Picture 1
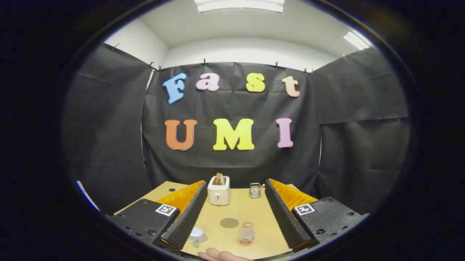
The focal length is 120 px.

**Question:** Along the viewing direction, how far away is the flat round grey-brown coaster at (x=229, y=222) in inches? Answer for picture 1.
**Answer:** about 17.8in

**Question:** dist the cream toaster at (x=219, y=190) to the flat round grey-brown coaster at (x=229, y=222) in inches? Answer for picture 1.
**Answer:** about 9.4in

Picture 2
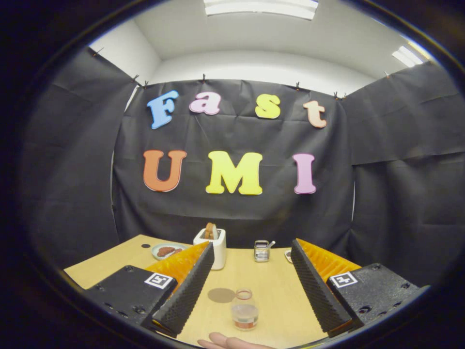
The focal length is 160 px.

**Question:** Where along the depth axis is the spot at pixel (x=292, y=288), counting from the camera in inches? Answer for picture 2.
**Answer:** about 16.1in

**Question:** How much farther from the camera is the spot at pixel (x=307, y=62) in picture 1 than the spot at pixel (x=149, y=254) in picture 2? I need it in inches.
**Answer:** 17.0in

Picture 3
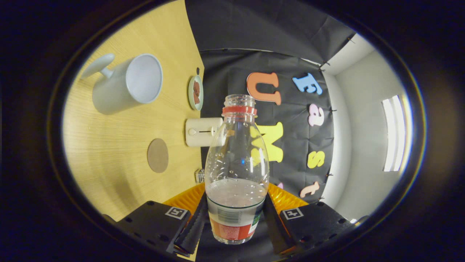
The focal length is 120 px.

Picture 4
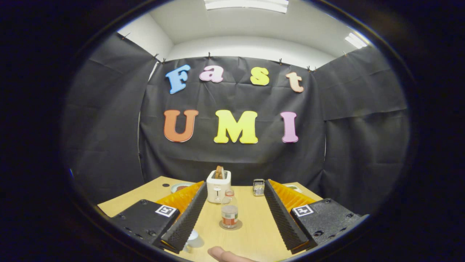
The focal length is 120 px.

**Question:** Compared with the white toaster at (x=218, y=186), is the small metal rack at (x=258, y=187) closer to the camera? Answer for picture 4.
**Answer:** no

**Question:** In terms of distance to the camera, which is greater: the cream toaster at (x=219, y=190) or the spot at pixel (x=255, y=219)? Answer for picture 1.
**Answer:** the cream toaster at (x=219, y=190)

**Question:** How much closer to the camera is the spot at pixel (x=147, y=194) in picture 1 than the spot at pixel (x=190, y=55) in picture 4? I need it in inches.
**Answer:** 16.8in

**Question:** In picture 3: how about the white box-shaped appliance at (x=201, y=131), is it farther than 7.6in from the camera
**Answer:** yes

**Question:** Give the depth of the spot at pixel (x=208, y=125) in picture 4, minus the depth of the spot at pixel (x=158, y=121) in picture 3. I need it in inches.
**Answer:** 26.5in

